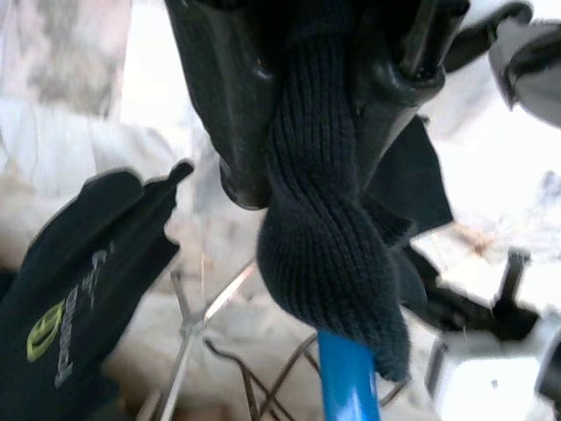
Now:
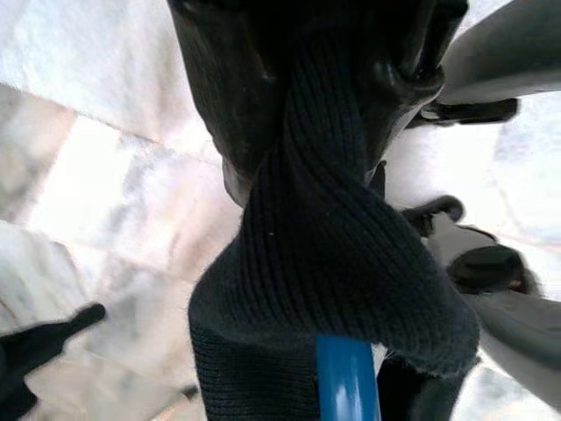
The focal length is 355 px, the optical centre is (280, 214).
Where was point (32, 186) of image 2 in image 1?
[116, 82]
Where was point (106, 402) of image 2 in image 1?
[220, 248]
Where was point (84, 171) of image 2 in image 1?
[154, 58]
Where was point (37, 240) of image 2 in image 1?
[133, 131]
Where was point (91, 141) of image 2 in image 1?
[152, 26]
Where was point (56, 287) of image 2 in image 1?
[158, 166]
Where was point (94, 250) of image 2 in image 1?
[180, 129]
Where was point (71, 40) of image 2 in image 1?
out of view
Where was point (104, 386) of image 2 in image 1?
[215, 237]
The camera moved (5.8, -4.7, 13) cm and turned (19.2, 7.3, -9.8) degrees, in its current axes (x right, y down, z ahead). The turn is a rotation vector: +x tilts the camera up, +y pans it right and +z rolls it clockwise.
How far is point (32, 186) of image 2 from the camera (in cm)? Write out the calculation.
Match in image 1: (116, 82)
Lens distortion: small
Corrected for the turn = (116, 82) rotated by (-19.2, -7.3, 9.8) degrees = (88, 173)
Disparity in x = 88 - 32 = 56 px
Pixels from centre = 88 - 280 = -192 px
Depth = (focal length * move right - pixels from centre * move ahead) / disparity = (355 * 5.8 - (-192) * 13) / 56 = (2059 - (-2496)) / 56 = 4555 / 56 = 81.3 cm
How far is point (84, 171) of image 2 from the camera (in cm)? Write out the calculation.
Match in image 1: (154, 58)
Lens distortion: small
Corrected for the turn = (154, 58) rotated by (-19.2, -7.3, 9.8) degrees = (133, 160)
Disparity in x = 133 - 84 = 49 px
Pixels from centre = 133 - 280 = -147 px
Depth = (focal length * move right - pixels from centre * move ahead) / disparity = (355 * 5.8 - (-147) * 13) / 49 = (2059 - (-1911)) / 49 = 3970 / 49 = 81.0 cm
